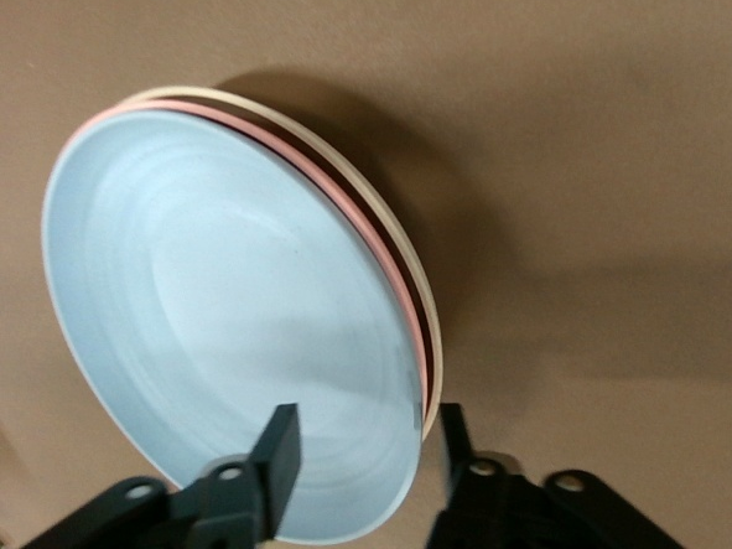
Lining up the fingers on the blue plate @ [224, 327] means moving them 72mm left and 17mm up.
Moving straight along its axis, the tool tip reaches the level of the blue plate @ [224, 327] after 68mm.
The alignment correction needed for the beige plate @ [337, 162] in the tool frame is 10mm left and 90mm up.
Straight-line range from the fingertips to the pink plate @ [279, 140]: 100mm.
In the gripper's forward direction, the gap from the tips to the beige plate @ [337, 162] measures 7mm.
